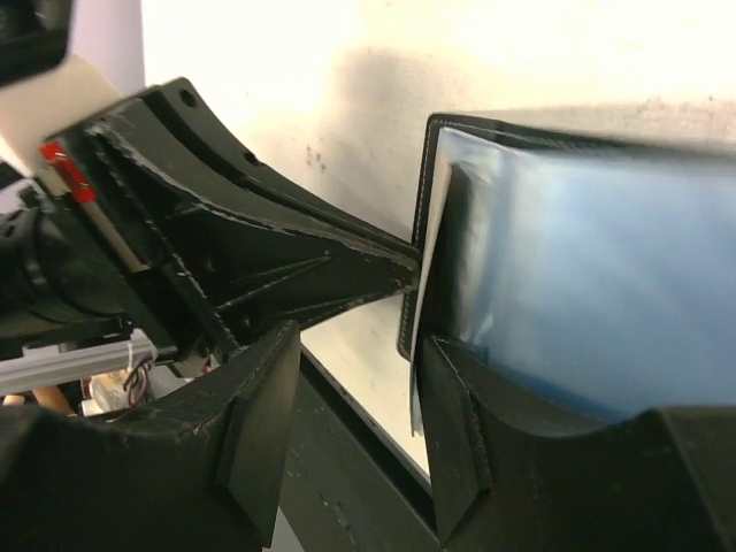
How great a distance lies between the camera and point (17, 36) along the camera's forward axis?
13.6 cm

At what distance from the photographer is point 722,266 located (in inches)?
3.88

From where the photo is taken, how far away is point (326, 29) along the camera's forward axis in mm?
228

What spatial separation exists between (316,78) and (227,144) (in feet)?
0.288

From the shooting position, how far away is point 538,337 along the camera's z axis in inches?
5.38

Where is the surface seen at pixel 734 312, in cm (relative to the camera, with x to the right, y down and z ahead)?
(8.0, 0.8, 9.7)

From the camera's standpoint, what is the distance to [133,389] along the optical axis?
2.497ft

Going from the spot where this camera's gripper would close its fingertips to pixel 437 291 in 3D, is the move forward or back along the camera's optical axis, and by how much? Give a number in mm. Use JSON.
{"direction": "forward", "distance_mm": 26}

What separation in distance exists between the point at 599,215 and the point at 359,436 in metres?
0.182

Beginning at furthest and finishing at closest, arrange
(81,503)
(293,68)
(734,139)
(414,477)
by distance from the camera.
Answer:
(293,68), (414,477), (734,139), (81,503)

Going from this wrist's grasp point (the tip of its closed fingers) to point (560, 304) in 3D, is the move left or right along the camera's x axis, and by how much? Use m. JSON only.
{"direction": "right", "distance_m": 0.059}

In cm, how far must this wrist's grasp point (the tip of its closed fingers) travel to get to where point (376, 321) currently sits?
7.3

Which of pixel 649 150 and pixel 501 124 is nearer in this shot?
pixel 649 150

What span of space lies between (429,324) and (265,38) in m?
0.218

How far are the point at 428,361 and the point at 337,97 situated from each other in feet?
0.516

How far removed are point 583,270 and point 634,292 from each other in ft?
0.046

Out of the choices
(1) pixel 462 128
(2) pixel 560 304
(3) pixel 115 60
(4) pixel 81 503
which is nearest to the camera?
(4) pixel 81 503

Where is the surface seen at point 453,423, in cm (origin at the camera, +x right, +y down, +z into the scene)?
(1.7, 3.0, 8.9)

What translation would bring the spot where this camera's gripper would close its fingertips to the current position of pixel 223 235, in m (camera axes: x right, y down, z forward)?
(-0.048, -0.033, 0.012)

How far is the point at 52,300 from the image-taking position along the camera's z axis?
0.603ft

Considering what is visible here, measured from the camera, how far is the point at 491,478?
2.54 inches

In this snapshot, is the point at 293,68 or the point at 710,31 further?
the point at 293,68

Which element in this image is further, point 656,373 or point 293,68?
point 293,68

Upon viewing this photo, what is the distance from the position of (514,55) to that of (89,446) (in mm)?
151

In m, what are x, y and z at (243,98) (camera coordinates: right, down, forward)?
(-0.088, -0.126, 0.323)

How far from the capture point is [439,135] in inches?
6.63

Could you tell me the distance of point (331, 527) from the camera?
0.946 feet
